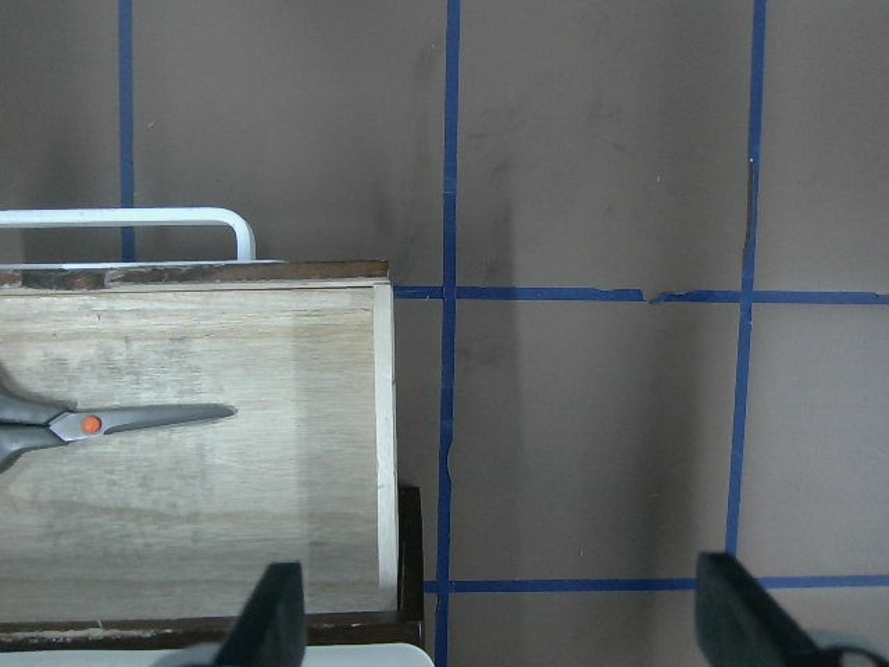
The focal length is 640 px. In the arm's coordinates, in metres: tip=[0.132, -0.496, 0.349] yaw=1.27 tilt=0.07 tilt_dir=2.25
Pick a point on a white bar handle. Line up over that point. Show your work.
White bar handle: at (202, 216)
Going straight down, the gripper lands at: (446, 391)
Offset right in the picture ≈ -0.138 m
Offset up in the picture ≈ 0.118 m
Picture right, in the arm's axes = (cos(yaw), sin(yaw)) = (cos(1.27), sin(1.27)) = (0.296, 0.955)
Picture up, in the arm's axes = (-sin(yaw), cos(yaw)) = (-0.955, 0.296)
Move = offset right × picture right + offset up × picture up = -0.138 × (0.296, 0.955) + 0.118 × (-0.955, 0.296) = (-0.154, -0.097) m
Target = tip + move = (0.132, -0.496) + (-0.154, -0.097) = (-0.022, -0.593) m
Distance to move = √((-0.154)² + (-0.097)²) = 0.182 m
Lined up already (within 0.02 m)? 0.182 ≥ 0.02, so no
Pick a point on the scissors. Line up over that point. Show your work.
Scissors: at (32, 424)
Going straight down, the gripper lands at: (446, 391)
Offset right in the picture ≈ -0.250 m
Offset up in the picture ≈ 0.000 m
Picture right, in the arm's axes = (cos(yaw), sin(yaw)) = (cos(1.27), sin(1.27)) = (0.296, 0.955)
Picture up, in the arm's axes = (-sin(yaw), cos(yaw)) = (-0.955, 0.296)
Move = offset right × picture right + offset up × picture up = -0.250 × (0.296, 0.955) + 0.000 × (-0.955, 0.296) = (-0.074, -0.239) m
Target = tip + move = (0.132, -0.496) + (-0.074, -0.239) = (0.058, -0.735) m
Distance to move = √((-0.074)² + (-0.239)²) = 0.250 m
Lined up already (within 0.02 m)? 0.250 ≥ 0.02, so no
